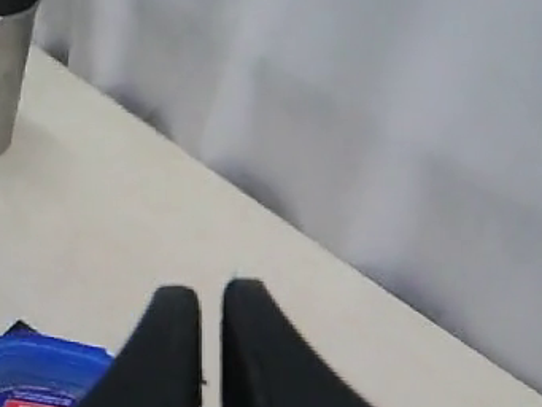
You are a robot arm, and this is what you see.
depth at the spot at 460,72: 579 millimetres.
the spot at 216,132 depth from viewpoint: 754 millimetres.
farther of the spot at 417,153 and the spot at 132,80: The spot at 132,80.
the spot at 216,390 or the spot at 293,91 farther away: The spot at 293,91.
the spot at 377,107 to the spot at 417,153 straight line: 47 millimetres.
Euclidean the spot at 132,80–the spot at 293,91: 203 millimetres.
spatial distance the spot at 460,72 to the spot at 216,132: 257 millimetres.
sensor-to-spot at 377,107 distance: 633 millimetres.
